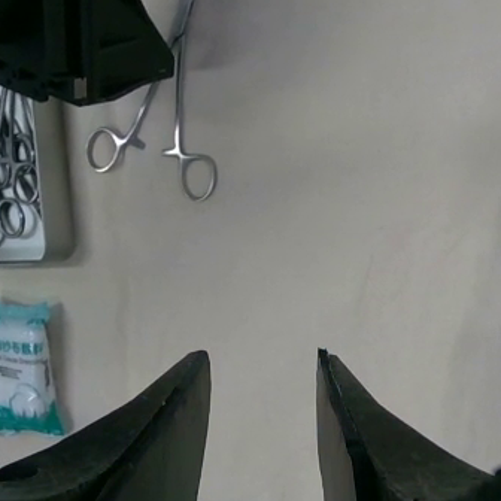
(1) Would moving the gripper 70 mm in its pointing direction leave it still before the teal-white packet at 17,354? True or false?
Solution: True.
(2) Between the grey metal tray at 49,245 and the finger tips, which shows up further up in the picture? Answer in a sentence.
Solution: The grey metal tray at 49,245 is further up in the picture.
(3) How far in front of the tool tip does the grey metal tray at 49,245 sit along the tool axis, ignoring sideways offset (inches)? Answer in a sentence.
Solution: Measured along the approach axis, the fingertips are short of the grey metal tray at 49,245 by 7.4 in.
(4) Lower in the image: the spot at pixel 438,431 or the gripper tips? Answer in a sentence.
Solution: In the image, the spot at pixel 438,431 appears lower than the gripper tips.
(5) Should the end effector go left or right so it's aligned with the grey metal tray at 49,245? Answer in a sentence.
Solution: The lateral correction needed for the grey metal tray at 49,245 is to the left.
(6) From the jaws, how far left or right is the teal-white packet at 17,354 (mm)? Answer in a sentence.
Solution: Taken left-right from the claw, the teal-white packet at 17,354 is located 179 mm to the left.
